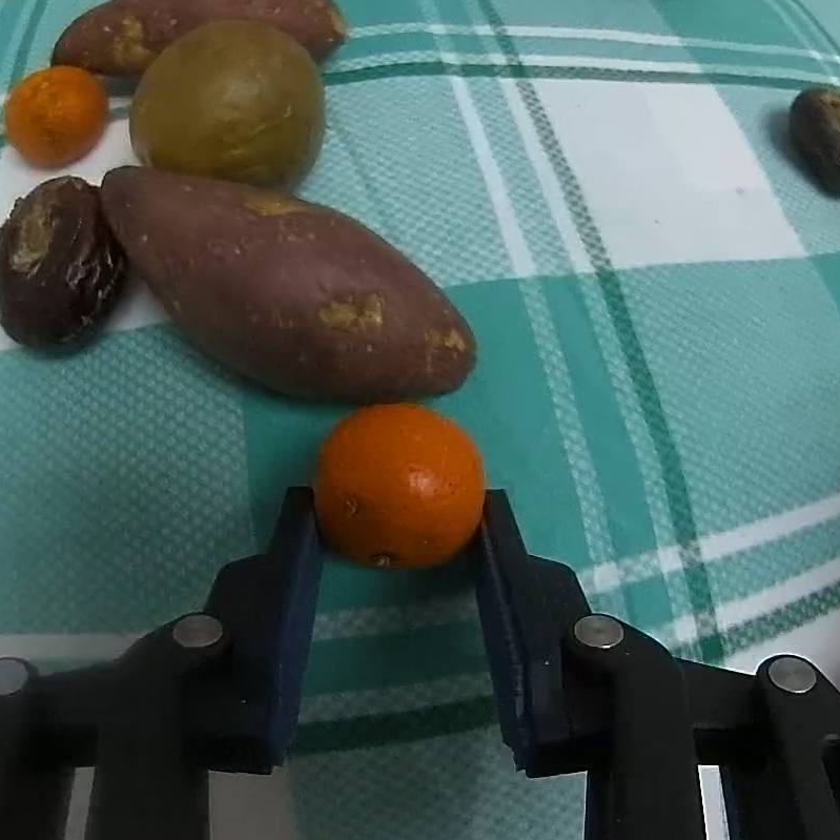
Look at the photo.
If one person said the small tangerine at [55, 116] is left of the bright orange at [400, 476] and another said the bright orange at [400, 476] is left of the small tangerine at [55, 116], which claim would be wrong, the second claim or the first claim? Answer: The second claim.
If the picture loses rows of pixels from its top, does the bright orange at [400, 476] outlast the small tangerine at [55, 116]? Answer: Yes.
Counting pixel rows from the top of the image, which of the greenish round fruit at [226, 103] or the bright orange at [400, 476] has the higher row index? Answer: The bright orange.
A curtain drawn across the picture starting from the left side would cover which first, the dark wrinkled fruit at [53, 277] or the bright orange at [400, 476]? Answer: The dark wrinkled fruit.
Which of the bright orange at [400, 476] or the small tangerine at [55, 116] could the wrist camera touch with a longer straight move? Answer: The small tangerine.
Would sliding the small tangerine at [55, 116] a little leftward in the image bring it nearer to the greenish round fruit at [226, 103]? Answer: No.
